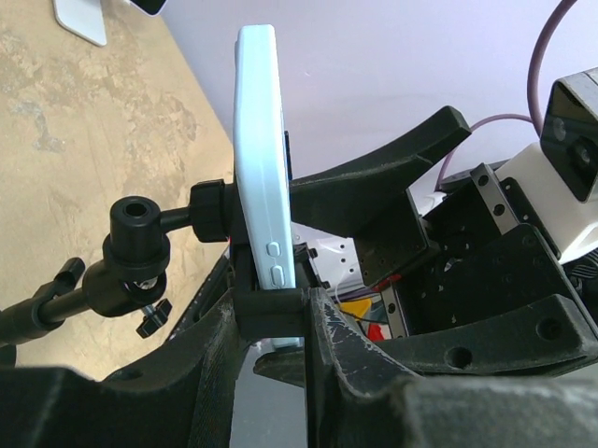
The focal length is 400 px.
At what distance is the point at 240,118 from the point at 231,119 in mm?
723

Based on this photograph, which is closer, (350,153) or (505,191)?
(505,191)

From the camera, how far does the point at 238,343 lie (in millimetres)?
119

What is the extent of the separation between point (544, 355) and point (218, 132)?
667 millimetres

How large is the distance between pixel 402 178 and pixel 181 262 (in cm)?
39.0

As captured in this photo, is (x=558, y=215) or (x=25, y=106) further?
(x=25, y=106)

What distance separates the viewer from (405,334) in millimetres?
205

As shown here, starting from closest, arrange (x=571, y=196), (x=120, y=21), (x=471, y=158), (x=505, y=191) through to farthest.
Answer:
(x=571, y=196), (x=505, y=191), (x=120, y=21), (x=471, y=158)

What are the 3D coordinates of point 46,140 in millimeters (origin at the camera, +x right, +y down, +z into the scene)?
(-259, -85, 409)

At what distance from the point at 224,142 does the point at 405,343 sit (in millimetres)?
638

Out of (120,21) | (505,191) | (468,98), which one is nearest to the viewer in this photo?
(505,191)

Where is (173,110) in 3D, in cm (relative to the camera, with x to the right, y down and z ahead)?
(-19.5, -17.6, 62.3)

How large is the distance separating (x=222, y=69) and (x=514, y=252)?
2.263 feet

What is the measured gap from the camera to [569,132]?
0.509ft

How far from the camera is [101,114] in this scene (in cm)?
48.8

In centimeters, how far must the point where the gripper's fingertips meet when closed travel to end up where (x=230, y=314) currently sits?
3.5

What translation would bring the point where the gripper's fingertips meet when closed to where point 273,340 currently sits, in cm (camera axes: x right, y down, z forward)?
(-0.4, 2.2, 1.7)

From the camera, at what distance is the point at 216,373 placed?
88 mm

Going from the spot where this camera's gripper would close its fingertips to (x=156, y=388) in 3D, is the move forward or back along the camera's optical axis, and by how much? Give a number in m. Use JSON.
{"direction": "back", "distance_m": 0.090}

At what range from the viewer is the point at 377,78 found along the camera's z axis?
0.696m

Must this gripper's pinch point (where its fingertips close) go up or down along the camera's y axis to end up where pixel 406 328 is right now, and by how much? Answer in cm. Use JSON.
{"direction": "down", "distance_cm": 2.7}

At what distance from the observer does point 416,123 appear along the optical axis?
723 mm

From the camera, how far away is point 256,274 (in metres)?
0.136

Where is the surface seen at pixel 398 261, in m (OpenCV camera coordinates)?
(0.054, 0.021, 0.218)

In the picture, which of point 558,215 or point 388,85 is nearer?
point 558,215

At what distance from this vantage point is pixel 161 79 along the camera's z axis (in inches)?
24.24

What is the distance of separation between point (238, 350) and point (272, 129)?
6.5 centimetres
